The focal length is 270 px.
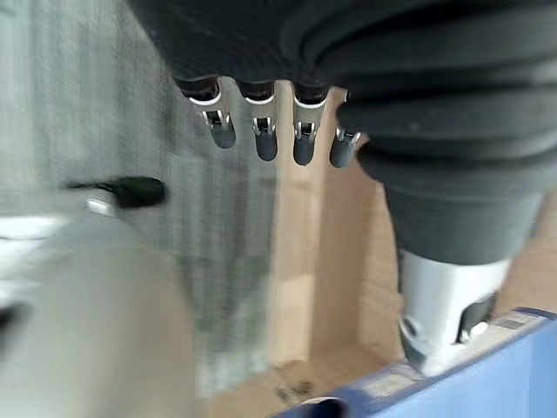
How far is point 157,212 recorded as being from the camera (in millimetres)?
560

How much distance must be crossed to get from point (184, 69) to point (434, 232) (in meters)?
0.073

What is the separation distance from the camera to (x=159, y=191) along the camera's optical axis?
0.546 m

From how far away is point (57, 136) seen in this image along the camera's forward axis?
0.459 m

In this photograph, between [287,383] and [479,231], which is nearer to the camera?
[479,231]

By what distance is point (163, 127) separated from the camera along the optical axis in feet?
1.743

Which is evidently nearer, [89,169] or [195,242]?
[89,169]

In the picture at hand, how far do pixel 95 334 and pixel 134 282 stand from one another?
0.048 metres

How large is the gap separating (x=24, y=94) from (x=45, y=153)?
92mm

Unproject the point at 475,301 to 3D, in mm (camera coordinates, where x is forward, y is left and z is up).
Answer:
(60, -42, -17)

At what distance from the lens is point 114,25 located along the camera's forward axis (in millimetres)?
462

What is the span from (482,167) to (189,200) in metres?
0.595

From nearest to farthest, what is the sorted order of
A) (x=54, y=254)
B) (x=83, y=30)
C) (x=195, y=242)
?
(x=54, y=254) < (x=83, y=30) < (x=195, y=242)

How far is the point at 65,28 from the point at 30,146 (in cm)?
19.8

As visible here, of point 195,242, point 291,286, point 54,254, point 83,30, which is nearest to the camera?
point 54,254

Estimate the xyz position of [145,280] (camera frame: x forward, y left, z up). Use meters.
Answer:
(0.187, 0.095, -0.038)

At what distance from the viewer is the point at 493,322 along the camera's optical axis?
9.75 inches

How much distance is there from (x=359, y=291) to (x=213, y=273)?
17.56 inches

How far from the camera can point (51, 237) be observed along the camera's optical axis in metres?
0.241

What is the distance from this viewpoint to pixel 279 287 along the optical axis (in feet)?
2.275

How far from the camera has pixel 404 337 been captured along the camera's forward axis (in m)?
0.077

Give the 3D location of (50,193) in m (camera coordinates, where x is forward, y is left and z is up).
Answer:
(0.468, 0.401, 0.053)

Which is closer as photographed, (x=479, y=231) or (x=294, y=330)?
(x=479, y=231)
